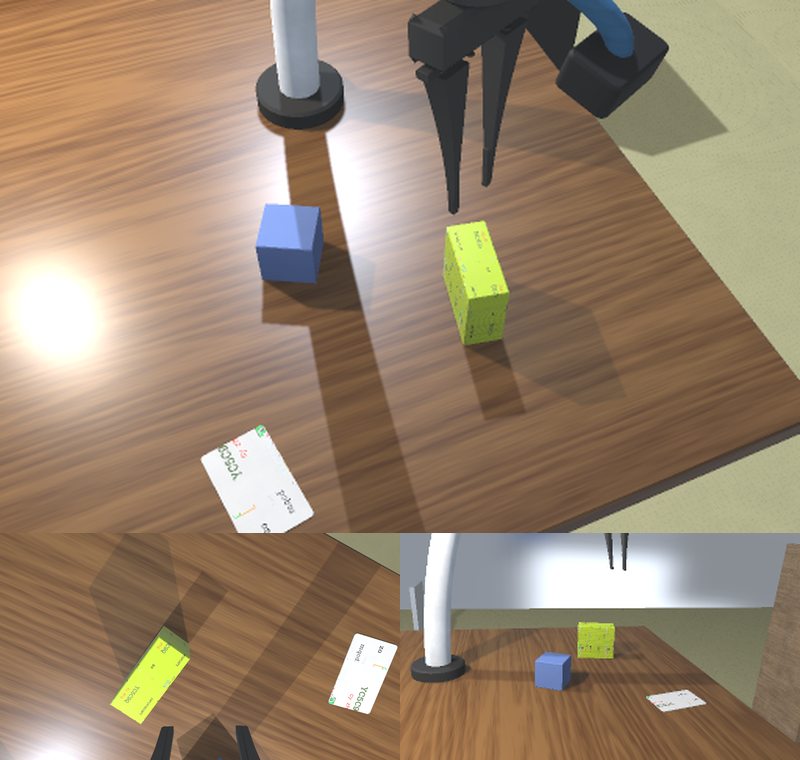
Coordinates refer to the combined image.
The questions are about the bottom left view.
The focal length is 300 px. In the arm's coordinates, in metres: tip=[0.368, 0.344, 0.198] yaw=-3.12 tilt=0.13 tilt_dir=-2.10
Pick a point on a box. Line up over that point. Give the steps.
Box: at (151, 675)
Spot straight below the gripper: (192, 648)
Error right in the picture ≈ -0.037 m
Error up in the picture ≈ -0.008 m
Picture right, in the arm's axes = (cos(yaw), sin(yaw)) = (cos(-3.12), sin(-3.12)) = (-1.000, -0.022)
Picture up, in the arm's axes = (-sin(yaw), cos(yaw)) = (0.022, -1.000)
Move = error right × picture right + error up × picture up = -0.037 × (-1.000, -0.022) + (-0.008) × (0.022, -1.000) = (0.037, 0.009) m
Goal = tip + move = (0.368, 0.344) + (0.037, 0.009) = (0.405, 0.353) m
Distance to move = √(0.037² + 0.009²) = 0.038 m
Lined up already (within 0.02 m)? 0.038 ≥ 0.02, so no
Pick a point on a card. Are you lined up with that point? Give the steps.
Card: at (362, 674)
Spot straight below the gripper: (192, 648)
Error right in the picture ≈ 0.194 m
Error up in the picture ≈ -0.034 m
Picture right, in the arm's axes = (cos(yaw), sin(yaw)) = (cos(-3.12), sin(-3.12)) = (-1.000, -0.022)
Picture up, in the arm's axes = (-sin(yaw), cos(yaw)) = (0.022, -1.000)
Move = error right × picture right + error up × picture up = 0.194 × (-1.000, -0.022) + (-0.034) × (0.022, -1.000) = (-0.195, 0.030) m
Goal = tip + move = (0.368, 0.344) + (-0.195, 0.030) = (0.173, 0.374) m
Distance to move = √((-0.195)² + 0.030²) = 0.197 m
Lined up (within 0.02 m)? 0.197 ≥ 0.02, so no
